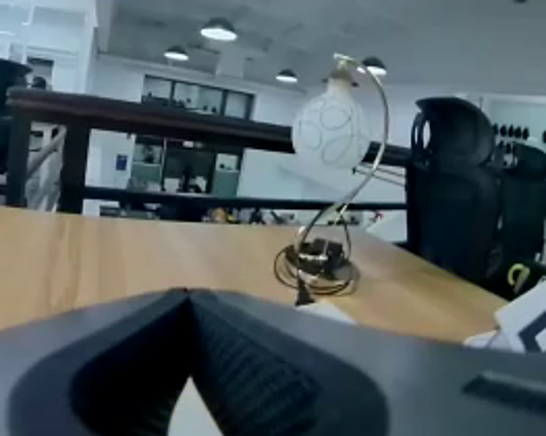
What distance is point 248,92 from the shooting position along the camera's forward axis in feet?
22.10

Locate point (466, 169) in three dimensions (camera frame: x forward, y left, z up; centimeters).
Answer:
(69.7, -44.5, 9.1)

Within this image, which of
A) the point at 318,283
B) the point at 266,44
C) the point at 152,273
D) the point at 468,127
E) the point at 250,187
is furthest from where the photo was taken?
the point at 250,187

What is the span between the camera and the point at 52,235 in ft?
1.59

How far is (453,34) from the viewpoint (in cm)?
461.0

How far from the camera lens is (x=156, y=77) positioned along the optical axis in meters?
5.75

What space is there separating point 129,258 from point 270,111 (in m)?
7.16

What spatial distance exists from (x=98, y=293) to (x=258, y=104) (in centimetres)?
711.5

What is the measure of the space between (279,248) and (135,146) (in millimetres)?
6526

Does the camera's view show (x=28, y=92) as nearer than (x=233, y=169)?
Yes

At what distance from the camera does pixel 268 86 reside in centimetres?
685.1

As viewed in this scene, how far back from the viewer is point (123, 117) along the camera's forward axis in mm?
646

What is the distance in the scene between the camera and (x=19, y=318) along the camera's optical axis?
11.56 inches

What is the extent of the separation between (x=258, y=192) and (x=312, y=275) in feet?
21.87

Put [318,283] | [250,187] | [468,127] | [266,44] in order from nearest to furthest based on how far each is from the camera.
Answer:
1. [318,283]
2. [468,127]
3. [266,44]
4. [250,187]

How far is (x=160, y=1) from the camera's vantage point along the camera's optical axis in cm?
437.9

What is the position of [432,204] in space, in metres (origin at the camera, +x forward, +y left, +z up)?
(0.919, -0.465, 0.024)

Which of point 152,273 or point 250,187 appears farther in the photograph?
point 250,187

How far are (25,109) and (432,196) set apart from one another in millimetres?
1095

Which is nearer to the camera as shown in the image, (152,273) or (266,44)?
(152,273)

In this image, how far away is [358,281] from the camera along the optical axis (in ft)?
2.12

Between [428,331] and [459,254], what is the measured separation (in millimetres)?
366

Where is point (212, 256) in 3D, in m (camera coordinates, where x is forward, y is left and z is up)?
(0.604, 0.112, -0.076)
